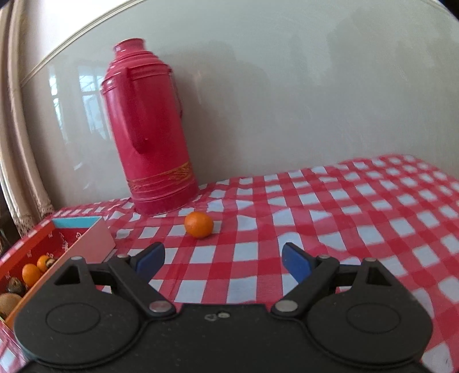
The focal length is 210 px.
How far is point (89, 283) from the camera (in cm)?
6.3
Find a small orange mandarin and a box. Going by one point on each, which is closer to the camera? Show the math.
Small orange mandarin: at (198, 223), depth: about 26.7 cm
Box: at (62, 238), depth: about 31.9 cm
Compare the depths: 26.7 < 31.9
Closer: small orange mandarin
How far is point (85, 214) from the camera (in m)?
0.450
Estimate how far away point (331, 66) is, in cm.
35.7
